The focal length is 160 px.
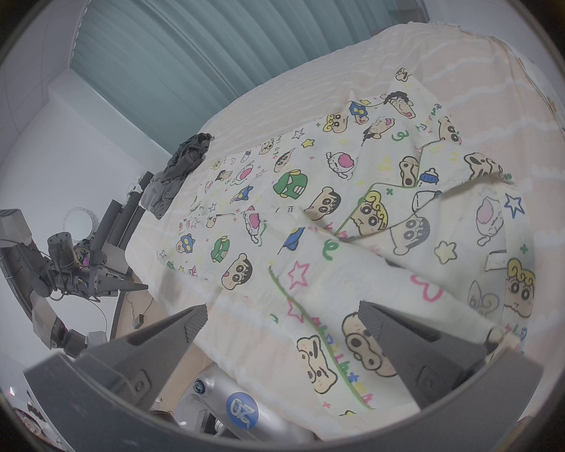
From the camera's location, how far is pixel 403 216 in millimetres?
133

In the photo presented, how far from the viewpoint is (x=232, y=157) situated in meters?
0.407

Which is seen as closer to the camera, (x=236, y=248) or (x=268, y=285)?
(x=268, y=285)

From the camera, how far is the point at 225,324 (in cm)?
18.3

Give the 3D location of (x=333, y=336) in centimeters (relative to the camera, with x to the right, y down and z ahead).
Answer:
(3.9, 8.3, 10.4)

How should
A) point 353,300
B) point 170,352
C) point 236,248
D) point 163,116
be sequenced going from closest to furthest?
point 170,352, point 353,300, point 236,248, point 163,116

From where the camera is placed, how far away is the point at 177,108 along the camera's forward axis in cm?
142.8

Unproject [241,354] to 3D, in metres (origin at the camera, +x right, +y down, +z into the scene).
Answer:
(-0.047, 0.149, 0.154)

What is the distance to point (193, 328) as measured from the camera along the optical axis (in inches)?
2.84

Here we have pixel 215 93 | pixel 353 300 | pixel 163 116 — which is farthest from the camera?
pixel 163 116

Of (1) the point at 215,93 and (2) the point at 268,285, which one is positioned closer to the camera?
(2) the point at 268,285

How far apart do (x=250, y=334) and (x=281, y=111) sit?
0.546 meters

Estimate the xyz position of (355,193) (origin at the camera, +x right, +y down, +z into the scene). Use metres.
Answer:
(0.082, -0.037, 0.171)

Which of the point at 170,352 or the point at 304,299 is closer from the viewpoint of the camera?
the point at 170,352

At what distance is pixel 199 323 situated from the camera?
7.9 cm

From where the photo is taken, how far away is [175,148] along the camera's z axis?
2019 mm

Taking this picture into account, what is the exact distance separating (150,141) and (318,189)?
113.29 inches

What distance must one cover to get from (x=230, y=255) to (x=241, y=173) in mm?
197

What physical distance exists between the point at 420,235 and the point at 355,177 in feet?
0.331

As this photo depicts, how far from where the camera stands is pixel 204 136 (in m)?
0.676

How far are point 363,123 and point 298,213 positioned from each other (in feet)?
0.628

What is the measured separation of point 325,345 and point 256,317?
88 millimetres

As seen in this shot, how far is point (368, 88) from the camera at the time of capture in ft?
0.838
